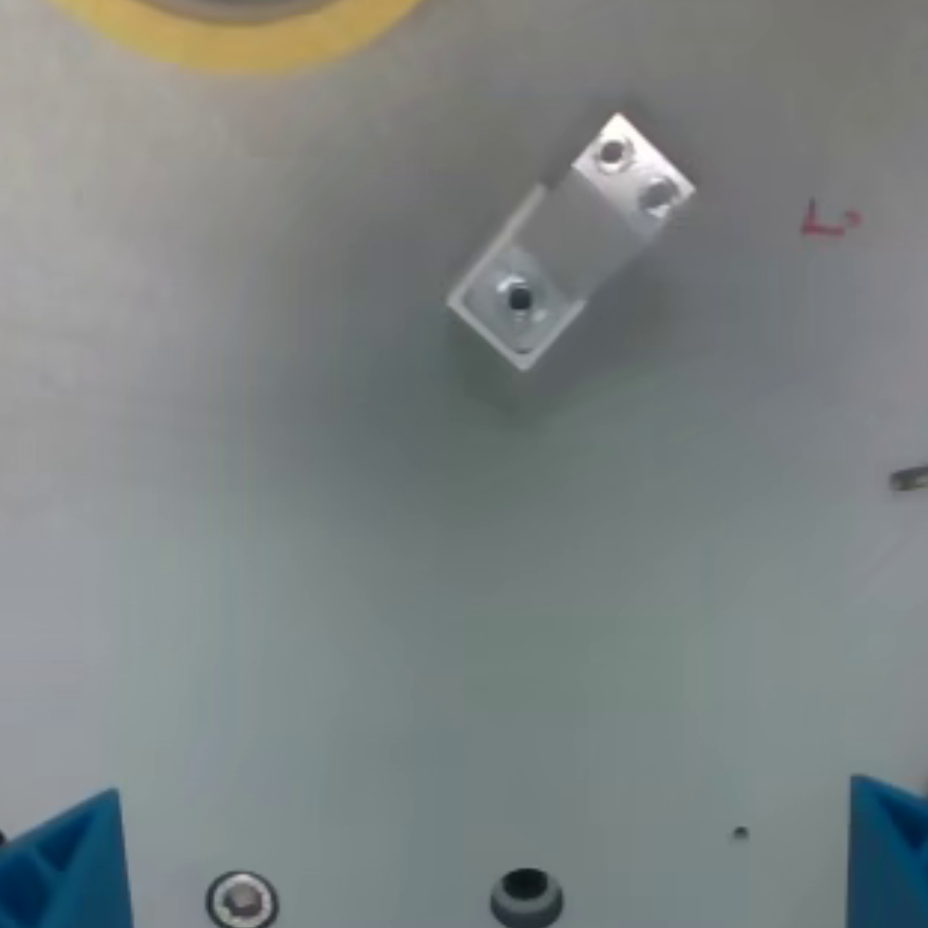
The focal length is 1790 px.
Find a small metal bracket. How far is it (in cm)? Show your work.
Position in the image: (578, 227)
Opposite edges: (479, 332), (656, 151)
Size in pixels = sqrt((656 - 479)^2 + (332 - 151)^2) = 253 px
Actual size: about 5.1 cm
Depth = focal length * actual size / size in pixels = 1790 * 5.1 / 253 = 36.1 cm
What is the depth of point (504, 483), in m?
0.40
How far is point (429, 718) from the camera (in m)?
0.42
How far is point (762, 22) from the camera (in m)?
0.36
